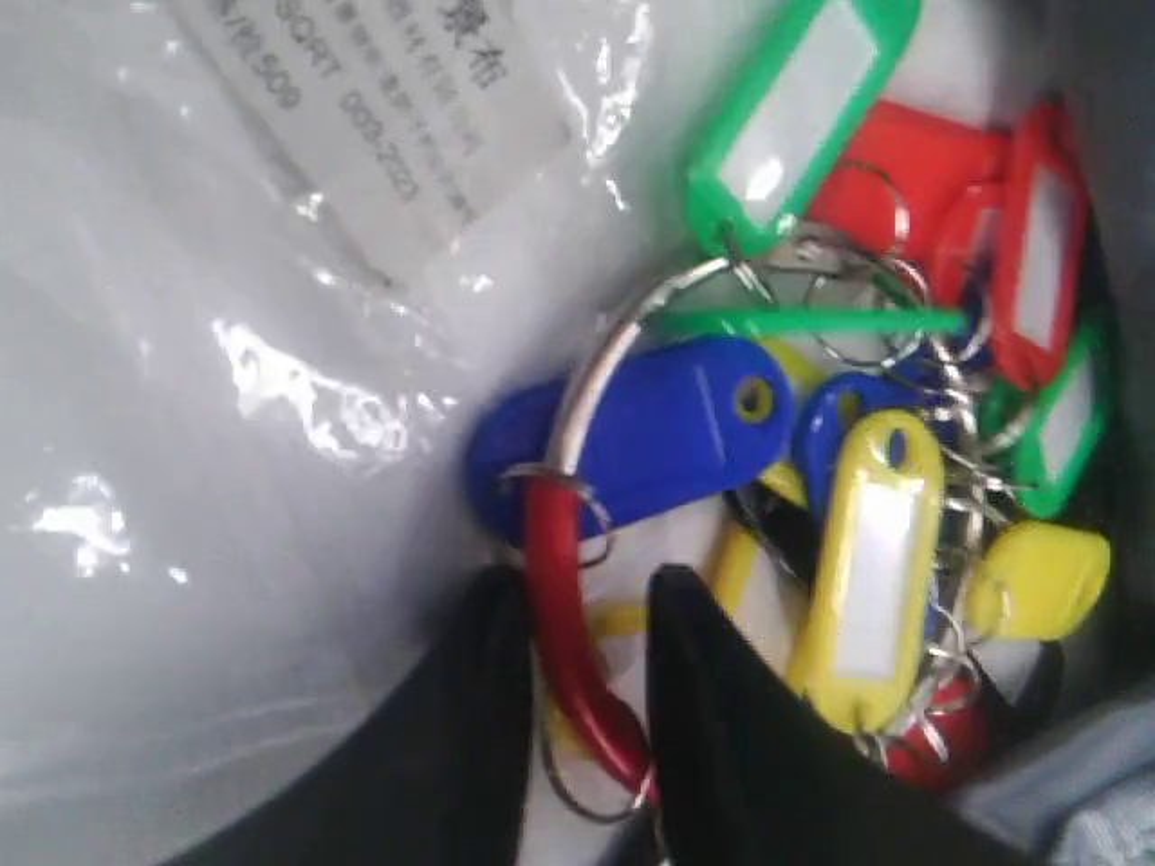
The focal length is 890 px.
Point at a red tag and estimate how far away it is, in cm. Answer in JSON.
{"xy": [1049, 208], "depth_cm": 13.5}
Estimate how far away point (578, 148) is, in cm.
11.0
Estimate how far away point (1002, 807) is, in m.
0.14
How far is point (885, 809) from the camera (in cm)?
6.5
